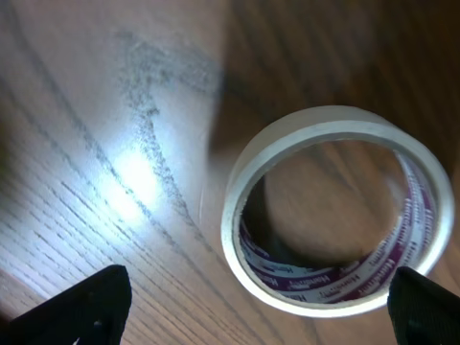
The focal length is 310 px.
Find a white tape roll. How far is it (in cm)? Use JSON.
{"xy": [341, 291], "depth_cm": 14.1}
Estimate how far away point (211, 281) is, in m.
0.161
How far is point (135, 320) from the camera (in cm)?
17.3
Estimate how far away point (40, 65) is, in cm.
11.7
